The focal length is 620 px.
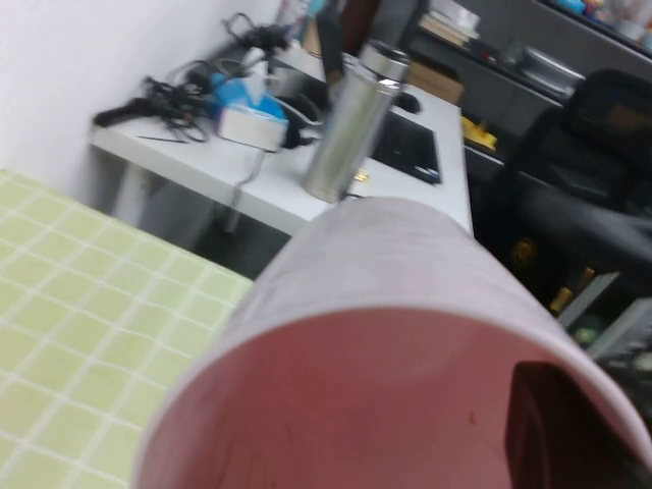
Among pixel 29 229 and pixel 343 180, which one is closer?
pixel 29 229

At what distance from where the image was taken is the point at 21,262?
1.847ft

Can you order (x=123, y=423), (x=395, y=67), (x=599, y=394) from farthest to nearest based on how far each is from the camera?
(x=395, y=67)
(x=123, y=423)
(x=599, y=394)

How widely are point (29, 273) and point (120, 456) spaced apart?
0.209m

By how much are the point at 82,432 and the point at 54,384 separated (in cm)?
4.8

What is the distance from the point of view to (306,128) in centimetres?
101.2

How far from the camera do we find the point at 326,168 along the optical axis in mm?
874

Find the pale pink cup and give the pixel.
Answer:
(406, 337)

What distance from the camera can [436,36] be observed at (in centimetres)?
222.6

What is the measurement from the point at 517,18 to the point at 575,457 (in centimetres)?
253.4

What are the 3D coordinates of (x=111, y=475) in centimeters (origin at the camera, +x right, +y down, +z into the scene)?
(-14.7, 15.2, 42.2)

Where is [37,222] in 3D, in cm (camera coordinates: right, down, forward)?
(-29.2, -2.8, 62.5)

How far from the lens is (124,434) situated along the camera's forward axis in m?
0.456

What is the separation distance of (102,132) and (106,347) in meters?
0.389

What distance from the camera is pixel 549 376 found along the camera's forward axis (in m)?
0.105

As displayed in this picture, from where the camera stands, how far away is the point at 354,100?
0.830 m

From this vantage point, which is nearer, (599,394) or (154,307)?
(599,394)

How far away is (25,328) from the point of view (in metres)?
0.498
